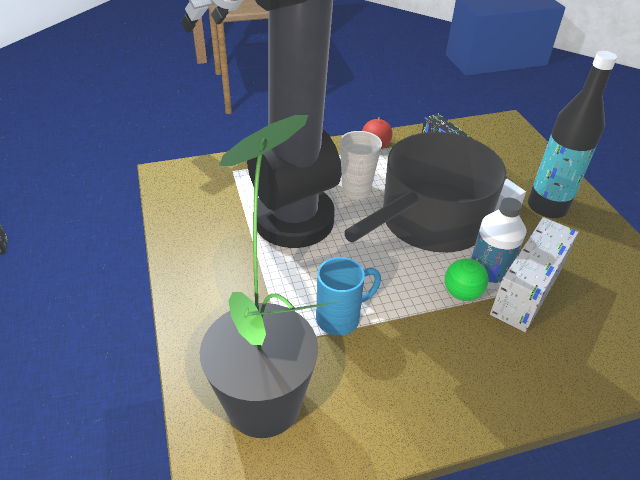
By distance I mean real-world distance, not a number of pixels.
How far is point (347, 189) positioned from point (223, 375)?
512 mm

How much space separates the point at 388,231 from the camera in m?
1.026

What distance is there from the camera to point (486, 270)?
910 mm

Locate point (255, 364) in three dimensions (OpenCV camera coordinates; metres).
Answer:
(-0.075, 0.145, 0.672)

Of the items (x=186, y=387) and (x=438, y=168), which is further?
(x=438, y=168)

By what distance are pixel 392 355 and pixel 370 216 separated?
20.5 centimetres

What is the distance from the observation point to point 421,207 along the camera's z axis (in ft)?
3.067

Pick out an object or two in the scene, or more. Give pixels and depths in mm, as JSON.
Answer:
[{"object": "pot", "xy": [437, 178], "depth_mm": 1119}]

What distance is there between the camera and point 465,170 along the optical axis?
1082 millimetres

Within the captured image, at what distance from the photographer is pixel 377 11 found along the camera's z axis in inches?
139.50

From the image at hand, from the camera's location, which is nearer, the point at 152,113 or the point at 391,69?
the point at 152,113

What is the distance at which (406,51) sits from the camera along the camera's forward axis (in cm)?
316.2

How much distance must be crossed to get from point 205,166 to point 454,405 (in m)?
0.667

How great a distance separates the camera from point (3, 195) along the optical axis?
86.76 inches

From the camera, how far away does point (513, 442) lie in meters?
0.745

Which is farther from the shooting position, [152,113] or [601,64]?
[152,113]

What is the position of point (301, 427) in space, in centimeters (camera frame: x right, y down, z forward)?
(-2.4, 24.5, 75.3)

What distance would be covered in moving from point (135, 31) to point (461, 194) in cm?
275.2
